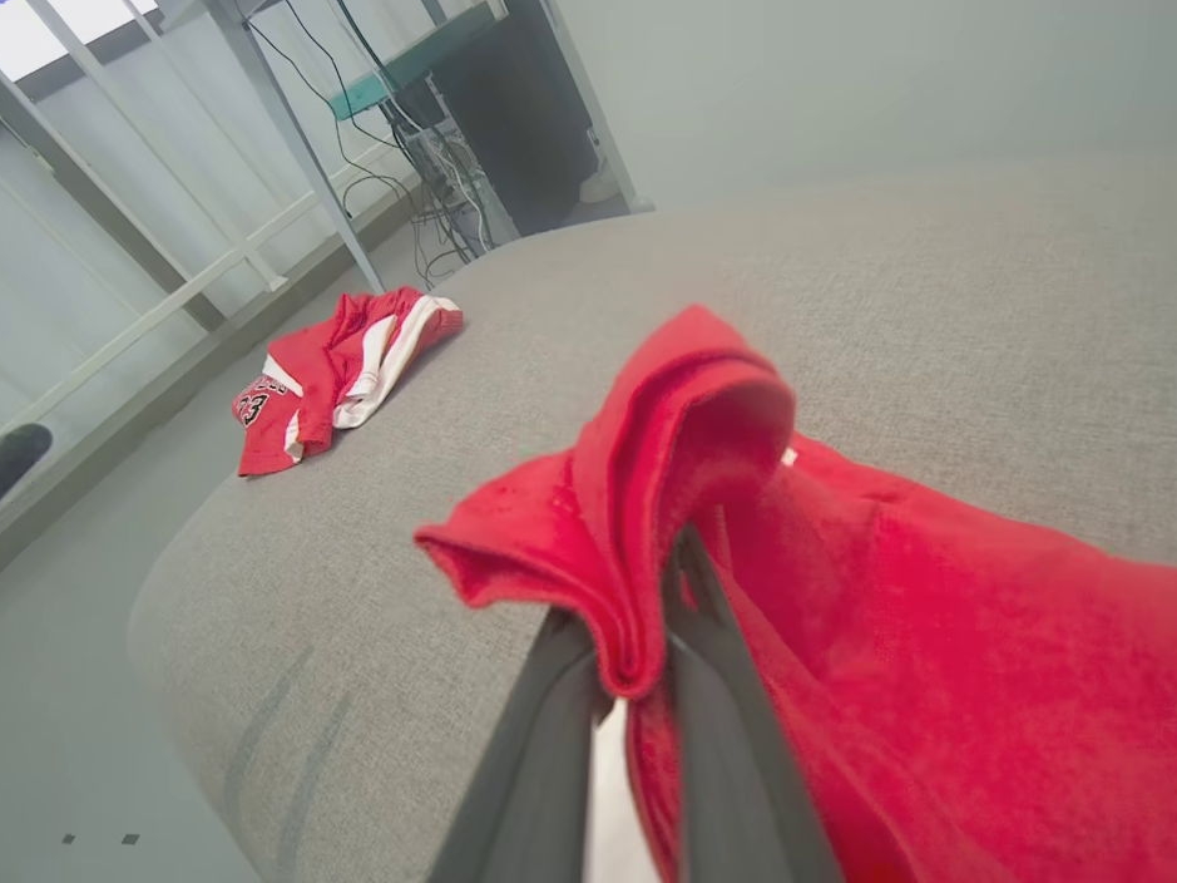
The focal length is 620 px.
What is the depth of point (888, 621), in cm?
15.3
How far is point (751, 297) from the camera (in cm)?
32.4
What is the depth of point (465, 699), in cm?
23.4
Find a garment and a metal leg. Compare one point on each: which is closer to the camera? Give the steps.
Garment: at (335, 364), depth ~ 47.7 cm
Metal leg: at (246, 47), depth ~ 120.6 cm
Comparison: 47.7 < 120.6
Answer: garment
